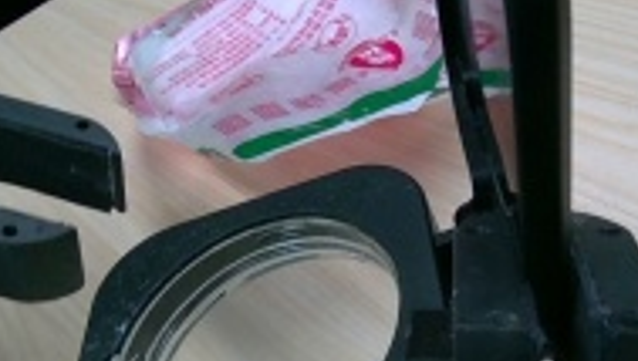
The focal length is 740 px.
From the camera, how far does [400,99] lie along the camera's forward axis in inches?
9.32

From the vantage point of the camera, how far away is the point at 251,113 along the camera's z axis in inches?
10.06

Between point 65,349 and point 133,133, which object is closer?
point 65,349

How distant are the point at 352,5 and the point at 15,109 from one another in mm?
141

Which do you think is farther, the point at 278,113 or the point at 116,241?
the point at 116,241

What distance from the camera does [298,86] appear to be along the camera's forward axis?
0.272m

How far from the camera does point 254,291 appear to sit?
10.54 inches

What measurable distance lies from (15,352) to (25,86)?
20.6 centimetres

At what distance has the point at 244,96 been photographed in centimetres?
27.5

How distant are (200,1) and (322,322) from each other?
0.617ft

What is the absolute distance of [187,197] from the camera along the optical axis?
1.058 ft

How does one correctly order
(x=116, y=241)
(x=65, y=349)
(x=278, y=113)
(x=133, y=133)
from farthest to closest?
1. (x=133, y=133)
2. (x=116, y=241)
3. (x=65, y=349)
4. (x=278, y=113)

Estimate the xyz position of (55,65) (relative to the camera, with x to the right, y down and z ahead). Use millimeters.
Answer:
(-146, -65, 462)

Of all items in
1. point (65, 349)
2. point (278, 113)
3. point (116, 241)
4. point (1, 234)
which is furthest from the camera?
point (116, 241)

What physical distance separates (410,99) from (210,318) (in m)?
0.104

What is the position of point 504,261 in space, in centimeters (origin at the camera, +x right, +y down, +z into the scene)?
(2.3, 1.0, 8.9)

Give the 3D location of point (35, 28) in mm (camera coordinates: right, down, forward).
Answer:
(-173, -95, 514)

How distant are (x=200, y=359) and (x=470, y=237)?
17.6 centimetres

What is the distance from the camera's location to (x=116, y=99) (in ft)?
1.338

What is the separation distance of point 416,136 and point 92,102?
196 millimetres

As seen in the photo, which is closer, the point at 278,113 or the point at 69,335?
the point at 278,113

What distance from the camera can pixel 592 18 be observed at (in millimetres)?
304

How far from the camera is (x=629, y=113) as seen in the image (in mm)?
255
